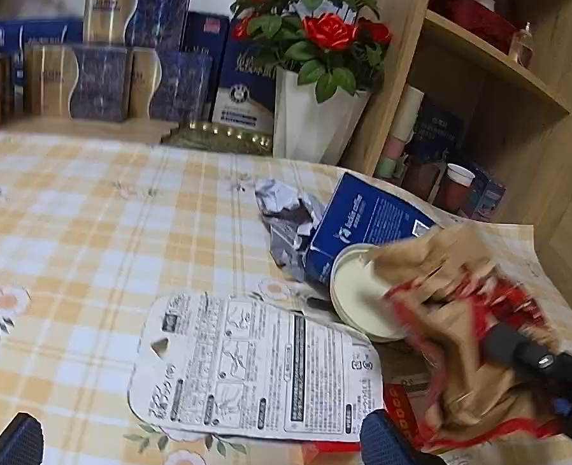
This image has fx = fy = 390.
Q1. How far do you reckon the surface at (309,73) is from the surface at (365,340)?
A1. About 429 mm apart.

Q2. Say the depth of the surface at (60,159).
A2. About 487 mm from the camera.

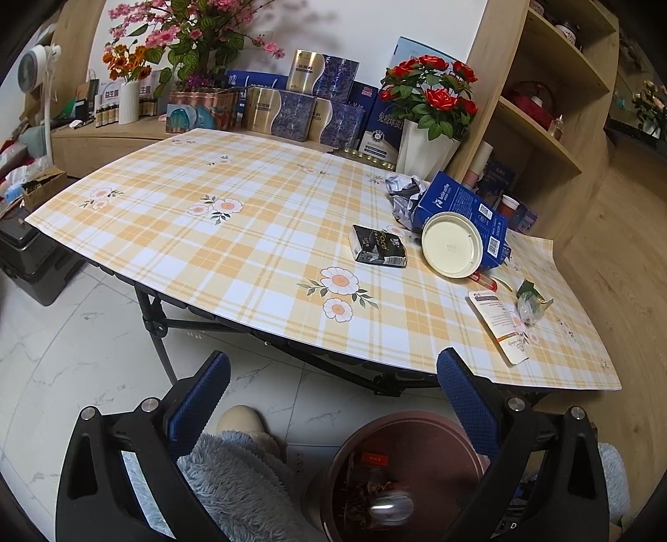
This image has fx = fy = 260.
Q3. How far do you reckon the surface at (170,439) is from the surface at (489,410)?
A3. About 97 mm apart.

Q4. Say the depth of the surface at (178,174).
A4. About 332 mm from the camera.

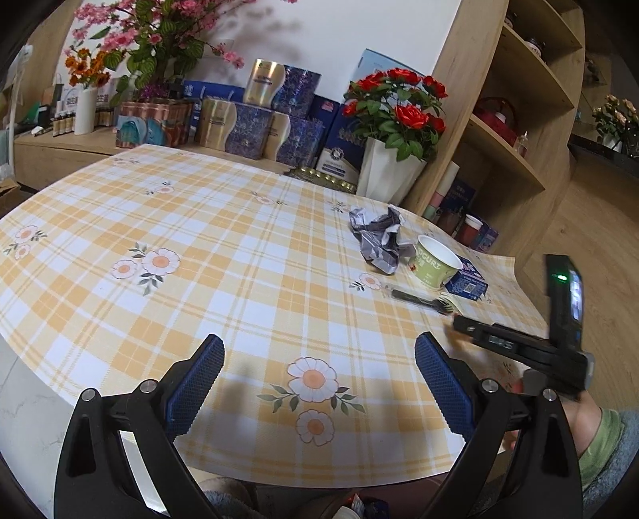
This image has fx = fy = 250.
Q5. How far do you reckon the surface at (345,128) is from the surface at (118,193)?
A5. About 704 mm apart.

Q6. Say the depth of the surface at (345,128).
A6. About 731 mm from the camera.

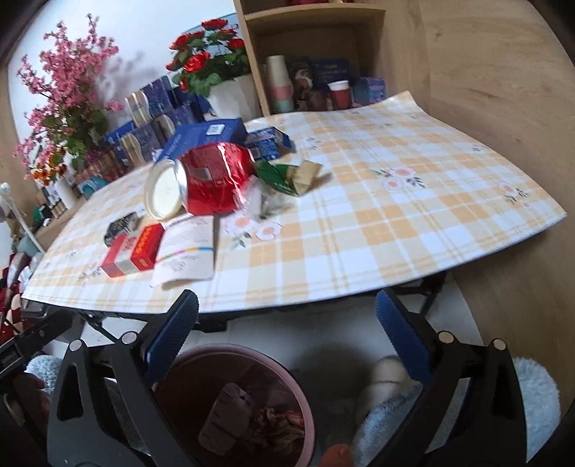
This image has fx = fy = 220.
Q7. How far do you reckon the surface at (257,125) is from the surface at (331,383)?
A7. About 745 mm apart.

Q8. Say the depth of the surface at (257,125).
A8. About 579 mm from the camera.

